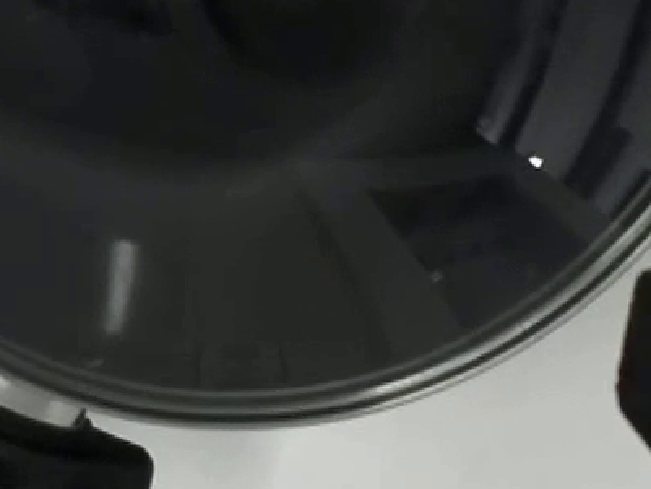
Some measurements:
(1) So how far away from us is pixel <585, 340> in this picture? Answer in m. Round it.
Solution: 0.46 m
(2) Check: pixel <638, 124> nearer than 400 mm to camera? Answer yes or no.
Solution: Yes
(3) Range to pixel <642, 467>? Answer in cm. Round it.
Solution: 49 cm
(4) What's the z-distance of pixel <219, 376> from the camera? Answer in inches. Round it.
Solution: 11 in
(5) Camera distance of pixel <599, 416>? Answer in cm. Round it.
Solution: 48 cm
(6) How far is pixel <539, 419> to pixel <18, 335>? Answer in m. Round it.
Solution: 0.24 m
